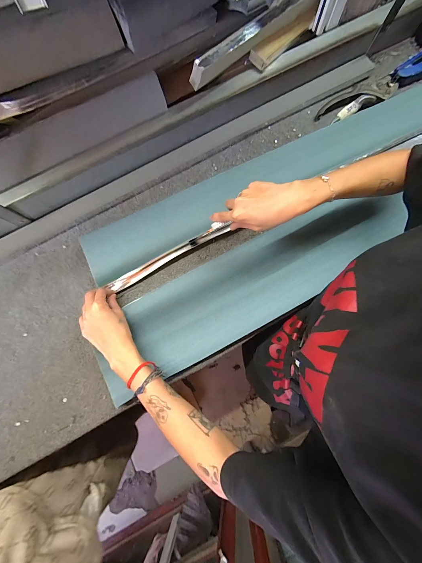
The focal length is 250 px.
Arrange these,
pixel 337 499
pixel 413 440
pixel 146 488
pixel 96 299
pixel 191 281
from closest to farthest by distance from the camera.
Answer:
pixel 413 440 → pixel 337 499 → pixel 96 299 → pixel 191 281 → pixel 146 488

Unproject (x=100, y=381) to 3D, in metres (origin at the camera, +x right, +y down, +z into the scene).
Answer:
(-0.197, 0.175, 0.448)

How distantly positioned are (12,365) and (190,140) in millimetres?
552

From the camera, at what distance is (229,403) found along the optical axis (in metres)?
1.39

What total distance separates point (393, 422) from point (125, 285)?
16.70 inches

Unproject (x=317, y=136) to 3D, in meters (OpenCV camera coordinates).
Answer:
(0.217, -0.300, 0.495)

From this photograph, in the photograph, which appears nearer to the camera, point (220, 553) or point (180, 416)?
point (180, 416)

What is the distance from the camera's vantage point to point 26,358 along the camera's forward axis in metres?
0.46

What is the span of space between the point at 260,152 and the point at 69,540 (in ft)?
2.59

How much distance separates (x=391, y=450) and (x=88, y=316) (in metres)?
0.39

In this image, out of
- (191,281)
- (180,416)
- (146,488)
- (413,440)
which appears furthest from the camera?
(146,488)

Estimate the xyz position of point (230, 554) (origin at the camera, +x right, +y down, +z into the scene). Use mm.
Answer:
(52, 746, 720)

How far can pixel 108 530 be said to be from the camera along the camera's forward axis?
51.67 inches

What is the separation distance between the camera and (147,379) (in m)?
0.37

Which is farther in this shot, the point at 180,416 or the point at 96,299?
the point at 96,299

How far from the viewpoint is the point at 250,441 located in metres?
1.35

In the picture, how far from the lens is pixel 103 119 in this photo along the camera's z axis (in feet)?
1.42

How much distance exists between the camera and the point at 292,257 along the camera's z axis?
1.482 feet

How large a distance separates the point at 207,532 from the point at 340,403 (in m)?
0.99

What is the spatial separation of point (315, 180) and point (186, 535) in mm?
1210

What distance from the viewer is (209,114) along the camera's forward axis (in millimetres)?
464

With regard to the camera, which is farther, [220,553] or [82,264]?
[220,553]

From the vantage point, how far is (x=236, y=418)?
1.38 metres
